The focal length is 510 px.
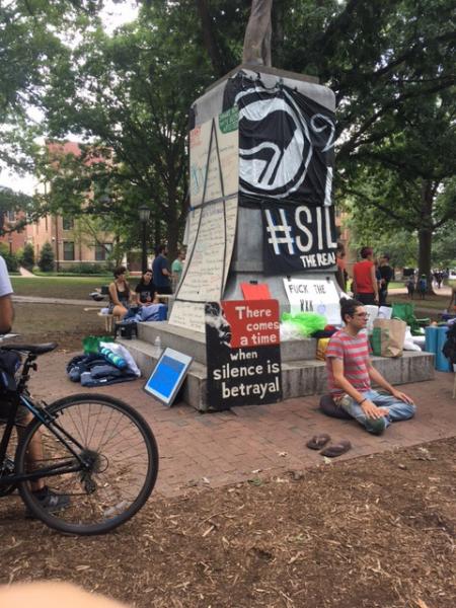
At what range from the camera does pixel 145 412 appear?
5129mm

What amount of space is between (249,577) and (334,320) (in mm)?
4734

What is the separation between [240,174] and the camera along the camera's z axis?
21.8ft

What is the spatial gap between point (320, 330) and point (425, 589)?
158 inches

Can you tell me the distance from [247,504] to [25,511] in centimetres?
136

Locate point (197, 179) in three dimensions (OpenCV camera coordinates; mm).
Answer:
(-471, -1892, 7738)

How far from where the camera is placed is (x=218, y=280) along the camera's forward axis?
22.4 feet

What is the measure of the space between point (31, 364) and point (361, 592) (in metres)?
2.09

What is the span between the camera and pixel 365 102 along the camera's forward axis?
12562 millimetres

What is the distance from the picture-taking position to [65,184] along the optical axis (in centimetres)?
2366

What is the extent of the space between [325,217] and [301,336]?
2.06 m

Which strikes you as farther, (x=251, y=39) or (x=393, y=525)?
(x=251, y=39)

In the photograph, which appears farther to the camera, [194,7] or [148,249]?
[148,249]

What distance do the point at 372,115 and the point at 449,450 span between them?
1232 centimetres

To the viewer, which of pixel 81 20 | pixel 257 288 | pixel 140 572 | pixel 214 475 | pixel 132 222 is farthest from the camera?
pixel 132 222

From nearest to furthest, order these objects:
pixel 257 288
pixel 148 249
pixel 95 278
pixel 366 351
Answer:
pixel 366 351 < pixel 257 288 < pixel 148 249 < pixel 95 278

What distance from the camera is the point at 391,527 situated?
2906 millimetres

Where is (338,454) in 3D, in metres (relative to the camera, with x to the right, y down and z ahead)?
(0.87, 1.19, 4.00)

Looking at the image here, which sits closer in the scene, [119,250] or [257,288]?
[257,288]

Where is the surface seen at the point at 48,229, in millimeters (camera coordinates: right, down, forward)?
(-21459, -8886, 60562)

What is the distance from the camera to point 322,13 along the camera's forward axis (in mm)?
12086

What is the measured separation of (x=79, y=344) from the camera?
9.52 metres

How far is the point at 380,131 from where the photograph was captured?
52.0 feet
